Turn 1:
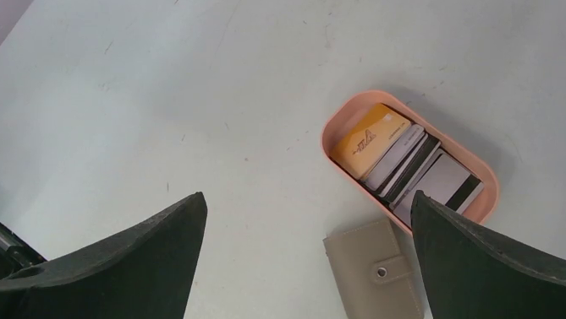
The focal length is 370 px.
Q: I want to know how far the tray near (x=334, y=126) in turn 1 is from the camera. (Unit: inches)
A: 16.3
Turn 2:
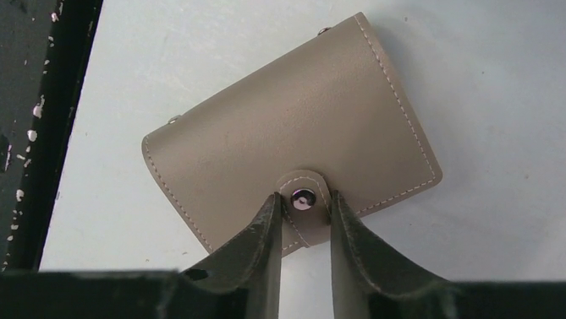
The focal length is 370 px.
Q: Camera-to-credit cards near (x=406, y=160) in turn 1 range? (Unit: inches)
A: 14.9
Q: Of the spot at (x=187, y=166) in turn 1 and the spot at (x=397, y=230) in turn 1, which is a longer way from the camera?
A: spot at (x=187, y=166) in turn 1
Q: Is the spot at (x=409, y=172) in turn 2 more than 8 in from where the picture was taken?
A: No.
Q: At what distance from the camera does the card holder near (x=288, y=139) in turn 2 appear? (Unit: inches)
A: 5.5
